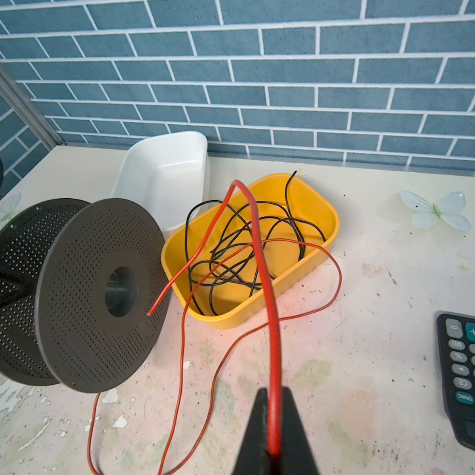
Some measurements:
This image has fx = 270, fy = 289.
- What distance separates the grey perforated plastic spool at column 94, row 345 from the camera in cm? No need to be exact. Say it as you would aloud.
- twenty-eight centimetres
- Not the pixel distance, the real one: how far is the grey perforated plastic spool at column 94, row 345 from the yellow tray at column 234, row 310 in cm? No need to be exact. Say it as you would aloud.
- fifteen centimetres
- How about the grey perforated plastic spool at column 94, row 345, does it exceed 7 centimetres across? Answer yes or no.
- yes
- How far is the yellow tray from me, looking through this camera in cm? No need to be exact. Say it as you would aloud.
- thirty-two centimetres
